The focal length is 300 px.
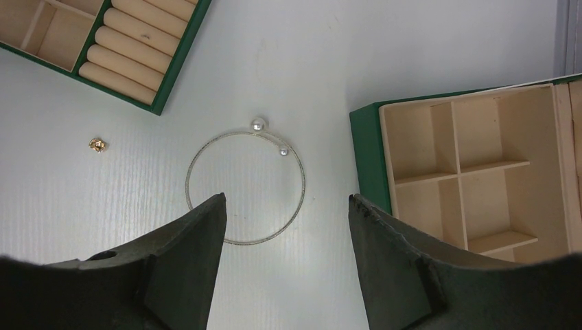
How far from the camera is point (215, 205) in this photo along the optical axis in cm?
12.5

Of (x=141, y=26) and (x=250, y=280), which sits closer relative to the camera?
(x=141, y=26)

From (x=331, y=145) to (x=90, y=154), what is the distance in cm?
22.0

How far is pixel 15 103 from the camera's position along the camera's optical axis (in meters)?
0.250

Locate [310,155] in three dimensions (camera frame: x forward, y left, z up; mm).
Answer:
(292, -21, 10)

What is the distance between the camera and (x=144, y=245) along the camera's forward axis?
3.22 inches

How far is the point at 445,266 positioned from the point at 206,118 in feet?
0.817

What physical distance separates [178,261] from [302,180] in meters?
0.212

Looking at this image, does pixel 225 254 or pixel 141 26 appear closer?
pixel 141 26

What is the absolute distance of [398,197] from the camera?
0.993 ft

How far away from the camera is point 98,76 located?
240mm

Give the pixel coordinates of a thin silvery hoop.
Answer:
[302,185]

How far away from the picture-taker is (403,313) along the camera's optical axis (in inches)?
3.05

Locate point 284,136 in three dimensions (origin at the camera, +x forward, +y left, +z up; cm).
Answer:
(28.7, 0.5, 2.9)

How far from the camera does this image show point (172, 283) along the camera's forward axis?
8.1cm

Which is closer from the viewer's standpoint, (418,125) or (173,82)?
(173,82)

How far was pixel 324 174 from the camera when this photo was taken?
0.294 m

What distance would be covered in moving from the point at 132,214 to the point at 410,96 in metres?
0.294
